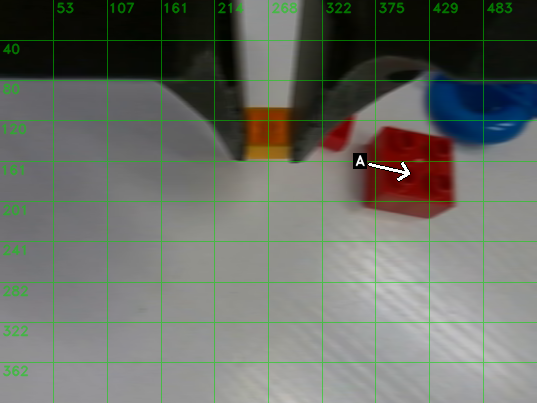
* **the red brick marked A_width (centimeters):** 3.6
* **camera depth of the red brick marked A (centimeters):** 16.8
